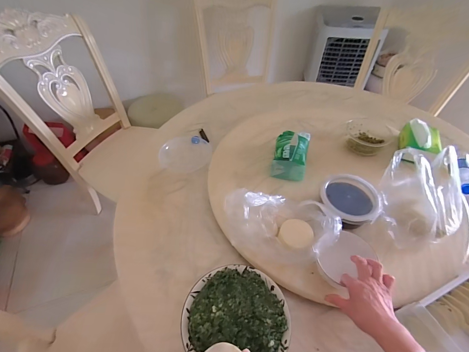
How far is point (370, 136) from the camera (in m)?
0.835
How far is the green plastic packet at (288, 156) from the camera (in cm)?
78.6
